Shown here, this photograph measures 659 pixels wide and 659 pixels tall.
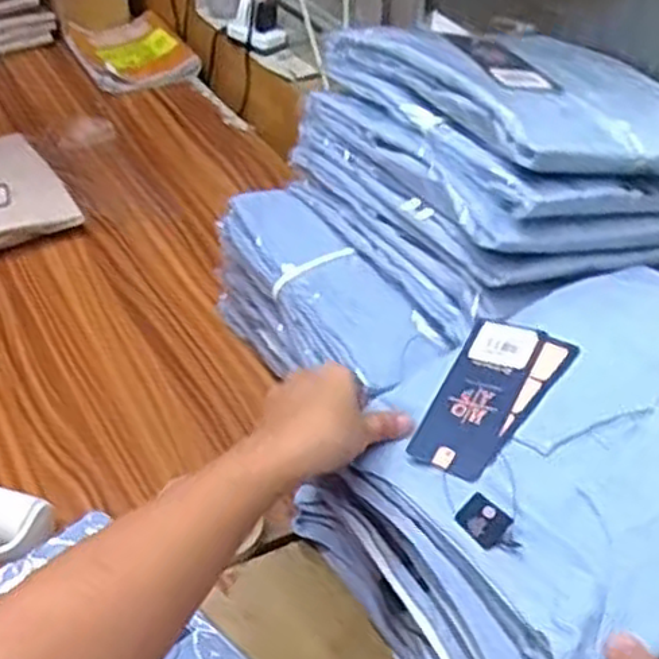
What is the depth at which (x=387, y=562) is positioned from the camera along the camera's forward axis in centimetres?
50.1

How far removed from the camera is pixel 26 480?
25.16 inches

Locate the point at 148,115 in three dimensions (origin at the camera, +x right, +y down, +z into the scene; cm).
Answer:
(-24.1, -27.7, 113.6)

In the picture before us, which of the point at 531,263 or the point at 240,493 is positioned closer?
the point at 240,493

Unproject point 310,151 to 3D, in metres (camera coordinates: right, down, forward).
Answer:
(-0.018, -0.139, 0.706)

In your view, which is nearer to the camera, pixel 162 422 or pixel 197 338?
pixel 162 422

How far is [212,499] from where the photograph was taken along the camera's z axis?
1.217ft

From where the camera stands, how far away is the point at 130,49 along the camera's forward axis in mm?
1275

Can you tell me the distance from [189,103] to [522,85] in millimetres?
659

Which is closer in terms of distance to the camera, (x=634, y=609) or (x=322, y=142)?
(x=634, y=609)

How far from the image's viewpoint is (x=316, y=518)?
0.573m

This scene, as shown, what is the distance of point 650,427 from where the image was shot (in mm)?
490

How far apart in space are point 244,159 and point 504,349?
23.02 inches

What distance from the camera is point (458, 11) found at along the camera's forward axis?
890 millimetres

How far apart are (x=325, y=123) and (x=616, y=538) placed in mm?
392

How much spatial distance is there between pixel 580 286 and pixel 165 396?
341mm

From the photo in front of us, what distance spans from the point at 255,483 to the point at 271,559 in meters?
0.204

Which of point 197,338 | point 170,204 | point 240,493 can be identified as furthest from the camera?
point 170,204

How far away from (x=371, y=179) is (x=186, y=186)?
398mm

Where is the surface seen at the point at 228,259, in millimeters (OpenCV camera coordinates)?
(-88, -58, 729)

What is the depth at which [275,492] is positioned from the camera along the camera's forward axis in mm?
398

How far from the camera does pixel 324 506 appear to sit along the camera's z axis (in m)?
0.568

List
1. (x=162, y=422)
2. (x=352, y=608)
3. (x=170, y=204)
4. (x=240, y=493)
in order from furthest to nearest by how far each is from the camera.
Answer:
1. (x=170, y=204)
2. (x=162, y=422)
3. (x=352, y=608)
4. (x=240, y=493)
